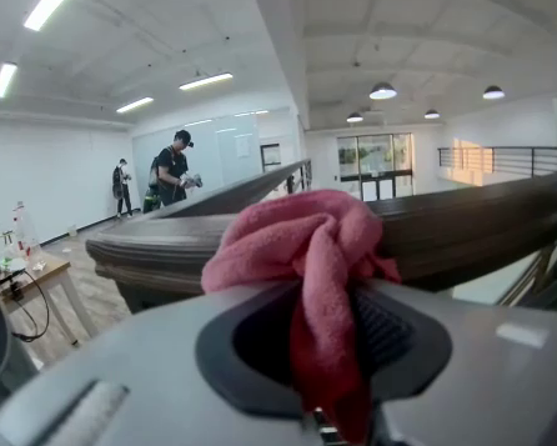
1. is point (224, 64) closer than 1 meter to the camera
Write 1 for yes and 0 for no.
0
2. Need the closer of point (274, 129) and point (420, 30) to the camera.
Point (420, 30) is closest.
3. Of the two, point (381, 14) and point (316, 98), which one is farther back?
Point (316, 98) is the farther one.
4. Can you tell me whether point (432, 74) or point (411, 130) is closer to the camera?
I'd say point (432, 74).
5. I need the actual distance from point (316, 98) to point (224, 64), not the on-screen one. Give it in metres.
It comes to 3.63 meters.
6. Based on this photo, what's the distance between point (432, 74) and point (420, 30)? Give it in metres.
Looks like 2.05 meters.
